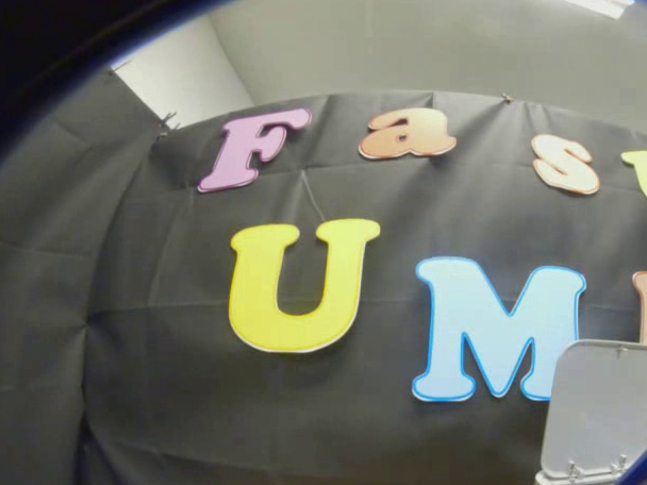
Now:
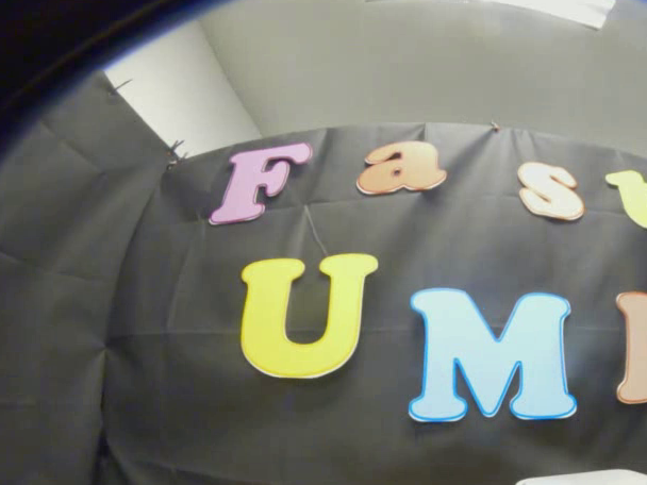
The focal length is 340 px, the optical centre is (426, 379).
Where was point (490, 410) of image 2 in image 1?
[499, 389]
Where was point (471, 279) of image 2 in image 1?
[482, 249]
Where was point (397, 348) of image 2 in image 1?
[400, 320]
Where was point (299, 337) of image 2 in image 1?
[292, 308]
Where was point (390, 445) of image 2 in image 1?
[391, 426]
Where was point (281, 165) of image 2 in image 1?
[277, 130]
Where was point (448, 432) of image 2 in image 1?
[455, 412]
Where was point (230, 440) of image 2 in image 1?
[217, 422]
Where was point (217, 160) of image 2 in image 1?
[210, 128]
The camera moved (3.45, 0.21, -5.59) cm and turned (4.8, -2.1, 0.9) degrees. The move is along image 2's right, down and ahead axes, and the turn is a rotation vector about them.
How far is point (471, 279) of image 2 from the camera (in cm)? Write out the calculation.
Match in image 1: (482, 249)
Lens distortion: too large to triangulate
Depth ≈ 71.8 cm
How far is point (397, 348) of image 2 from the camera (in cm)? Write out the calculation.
Match in image 1: (400, 320)
Lens distortion: too large to triangulate
Depth ≈ 72.0 cm
